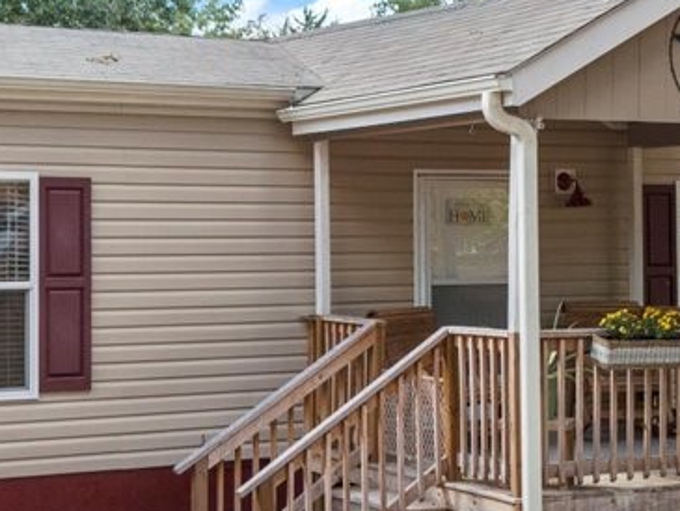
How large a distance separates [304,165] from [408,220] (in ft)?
2.94

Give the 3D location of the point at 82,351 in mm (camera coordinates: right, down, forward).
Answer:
(-1572, 592, 9118)

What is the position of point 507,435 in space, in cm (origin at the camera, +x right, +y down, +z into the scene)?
(87, 93, 757)

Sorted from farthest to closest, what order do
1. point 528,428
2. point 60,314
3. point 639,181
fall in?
point 639,181, point 60,314, point 528,428

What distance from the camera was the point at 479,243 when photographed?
10.4 metres

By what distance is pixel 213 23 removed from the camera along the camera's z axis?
101 ft

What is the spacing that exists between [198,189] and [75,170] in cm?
80

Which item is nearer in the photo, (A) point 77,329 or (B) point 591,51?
(B) point 591,51

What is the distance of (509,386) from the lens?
24.7 feet

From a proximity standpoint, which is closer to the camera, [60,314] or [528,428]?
[528,428]

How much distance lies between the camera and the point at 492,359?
7.66 meters

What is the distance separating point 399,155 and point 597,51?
2.81 metres

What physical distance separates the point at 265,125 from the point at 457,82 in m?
2.27

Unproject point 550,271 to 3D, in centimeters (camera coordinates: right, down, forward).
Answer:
(156, 12, 1075)

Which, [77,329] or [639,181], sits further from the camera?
[639,181]

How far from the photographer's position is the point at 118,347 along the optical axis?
926cm

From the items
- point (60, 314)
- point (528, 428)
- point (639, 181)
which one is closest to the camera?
point (528, 428)

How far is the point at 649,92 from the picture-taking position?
7796 millimetres

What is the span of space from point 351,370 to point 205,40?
333cm

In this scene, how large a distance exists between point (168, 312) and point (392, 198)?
178 centimetres

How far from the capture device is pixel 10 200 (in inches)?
355

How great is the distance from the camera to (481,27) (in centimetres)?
910

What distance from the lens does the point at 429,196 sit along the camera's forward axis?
403 inches
